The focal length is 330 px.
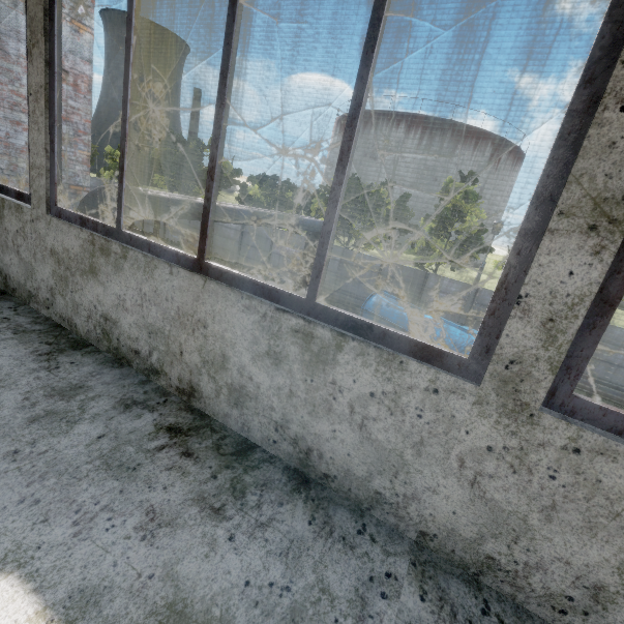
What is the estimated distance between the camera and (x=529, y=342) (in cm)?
115

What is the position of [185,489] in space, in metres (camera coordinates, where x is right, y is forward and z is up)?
(-0.56, 1.49, -0.79)

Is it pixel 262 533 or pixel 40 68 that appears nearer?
pixel 262 533

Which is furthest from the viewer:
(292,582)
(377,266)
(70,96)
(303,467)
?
(377,266)

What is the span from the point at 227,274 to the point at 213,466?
0.96 meters

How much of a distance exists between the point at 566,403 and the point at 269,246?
82.4ft

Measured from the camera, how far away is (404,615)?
1203 mm

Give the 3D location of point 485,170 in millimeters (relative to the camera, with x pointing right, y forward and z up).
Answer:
(41576, 78000, 33947)

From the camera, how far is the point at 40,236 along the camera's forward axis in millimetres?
2514

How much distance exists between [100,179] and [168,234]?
31.8 feet

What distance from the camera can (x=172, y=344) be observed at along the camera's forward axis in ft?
6.67

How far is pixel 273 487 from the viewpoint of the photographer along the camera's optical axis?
1601mm

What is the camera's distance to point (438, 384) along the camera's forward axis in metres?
1.33

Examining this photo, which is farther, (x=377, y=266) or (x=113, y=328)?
(x=377, y=266)

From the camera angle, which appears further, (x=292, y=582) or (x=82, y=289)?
(x=82, y=289)

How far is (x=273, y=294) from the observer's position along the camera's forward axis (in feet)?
5.43

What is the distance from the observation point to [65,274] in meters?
2.45

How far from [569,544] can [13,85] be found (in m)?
10.6

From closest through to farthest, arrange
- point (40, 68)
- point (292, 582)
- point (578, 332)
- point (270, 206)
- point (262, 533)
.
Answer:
point (578, 332)
point (292, 582)
point (262, 533)
point (40, 68)
point (270, 206)

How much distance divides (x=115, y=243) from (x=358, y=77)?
173cm

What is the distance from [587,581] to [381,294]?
1516 centimetres

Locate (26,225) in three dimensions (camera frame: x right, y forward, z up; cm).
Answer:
(-220, 258, 67)

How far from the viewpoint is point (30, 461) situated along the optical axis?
1.46 meters
